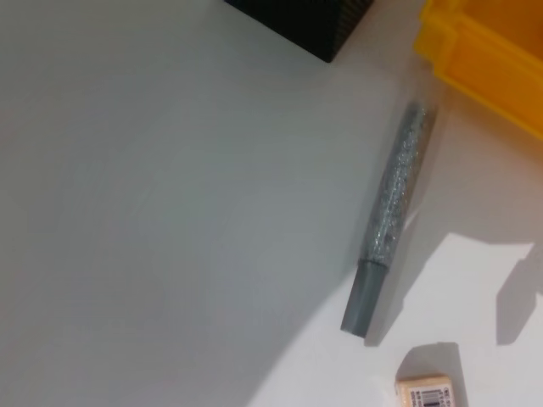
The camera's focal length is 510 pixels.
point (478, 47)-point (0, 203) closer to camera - Point (478, 47).
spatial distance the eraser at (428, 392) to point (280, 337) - 6.6 centimetres.
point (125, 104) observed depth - 25.5 centimetres.
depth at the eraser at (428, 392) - 21.8 centimetres.
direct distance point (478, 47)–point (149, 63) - 15.4 centimetres.
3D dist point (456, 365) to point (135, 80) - 20.1 centimetres.
